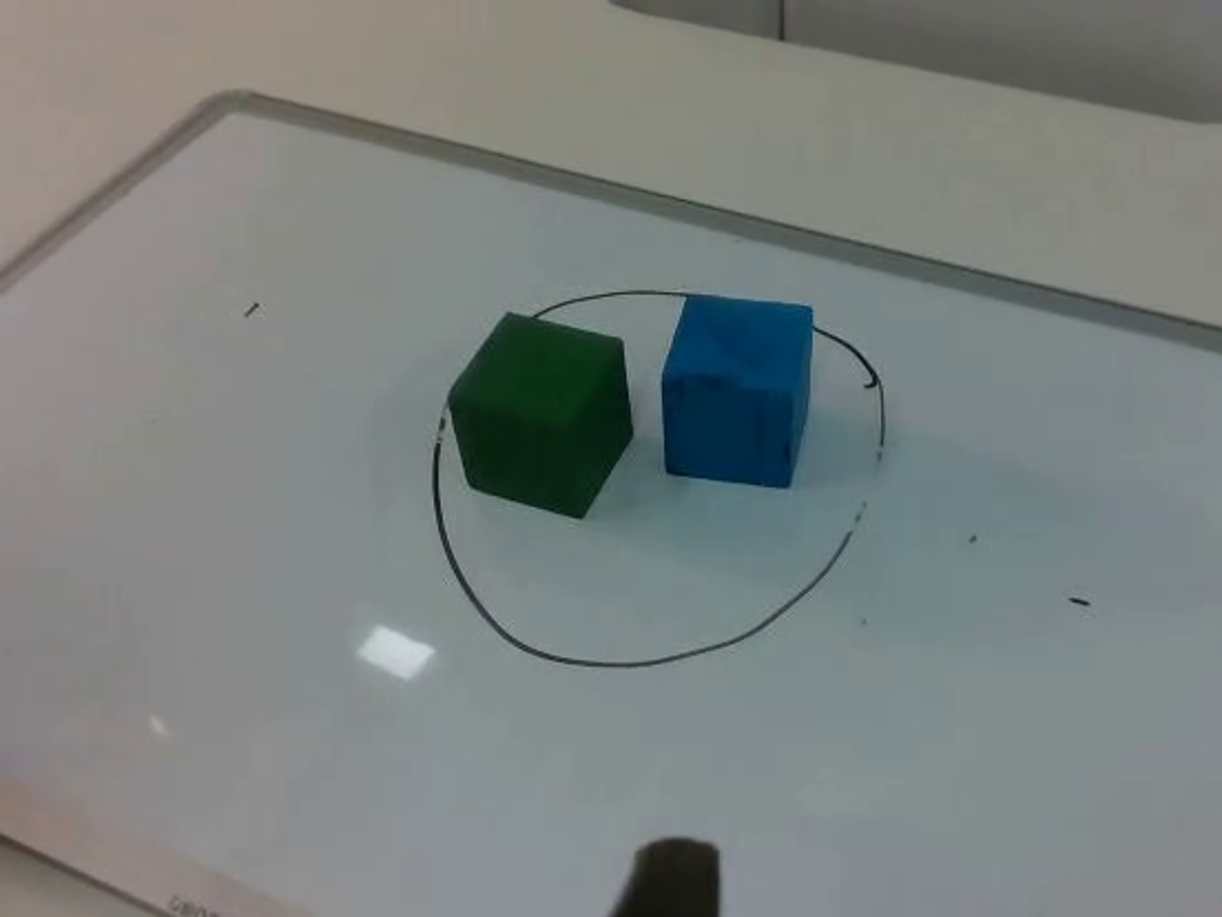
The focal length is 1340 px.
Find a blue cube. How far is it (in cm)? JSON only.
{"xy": [736, 388], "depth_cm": 47.3}
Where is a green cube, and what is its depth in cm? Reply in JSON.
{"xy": [543, 413], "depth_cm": 47.3}
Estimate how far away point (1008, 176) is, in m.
0.658
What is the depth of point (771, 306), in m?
0.498
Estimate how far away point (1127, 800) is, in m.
0.423
